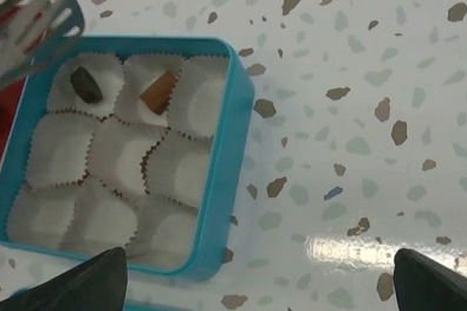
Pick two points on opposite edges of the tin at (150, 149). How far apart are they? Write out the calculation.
Real size ≈ 19.7 cm
Edges: (13, 124), (240, 167)
Apparent size = √((240 - 13)² + (167 - 124)²) = 231 px
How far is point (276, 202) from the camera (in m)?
0.37
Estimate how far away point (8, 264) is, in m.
0.42
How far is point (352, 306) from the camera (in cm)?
34.0
